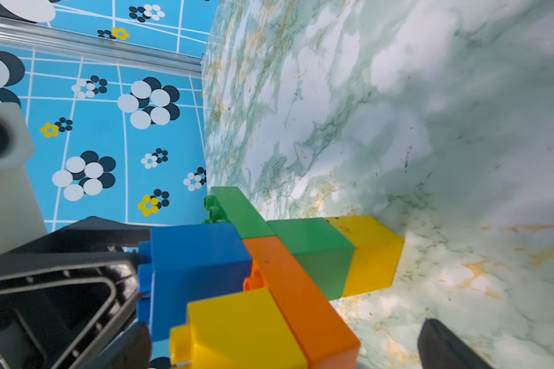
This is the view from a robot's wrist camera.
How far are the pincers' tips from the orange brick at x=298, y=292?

15 millimetres

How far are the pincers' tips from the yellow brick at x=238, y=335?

19 millimetres

